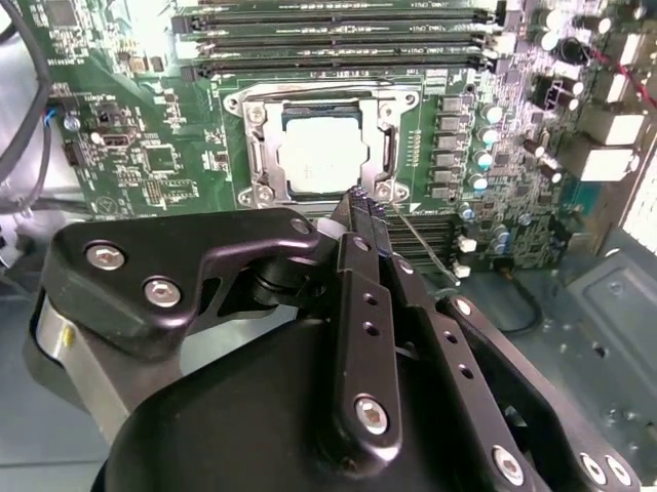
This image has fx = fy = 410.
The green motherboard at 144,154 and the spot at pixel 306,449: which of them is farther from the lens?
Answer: The green motherboard at 144,154
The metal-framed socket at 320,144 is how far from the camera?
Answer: About 22.0 centimeters
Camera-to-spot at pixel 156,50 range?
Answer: About 19.9 centimeters
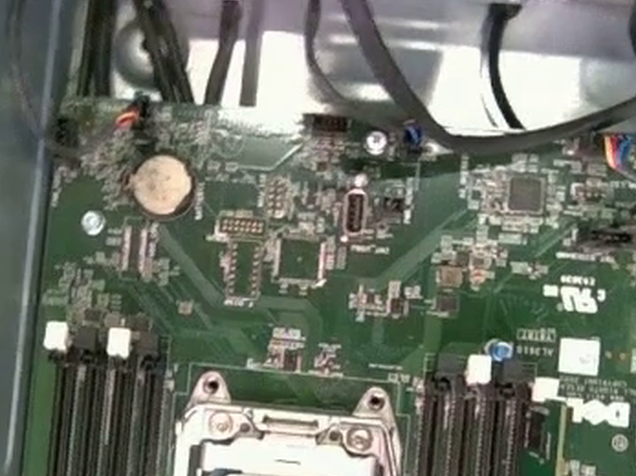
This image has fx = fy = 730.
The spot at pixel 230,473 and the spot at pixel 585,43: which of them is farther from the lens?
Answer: The spot at pixel 585,43
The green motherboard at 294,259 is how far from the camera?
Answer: About 24.9 centimeters
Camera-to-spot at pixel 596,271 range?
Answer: About 25.3 centimeters
